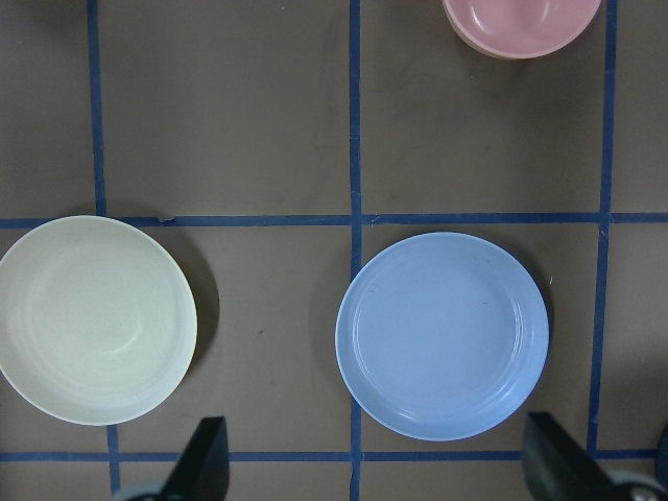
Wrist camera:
1. How far do the fingertips need to slide left or right to match up with the pink plate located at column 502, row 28?
right 13.9 centimeters
2. In the gripper frame, how far must I translate up or down so I'm aligned with the pink plate?
up 22.8 centimeters
3. Estimate how much forward motion is left before the fingertips draw level with the pink plate.
about 31.0 centimeters
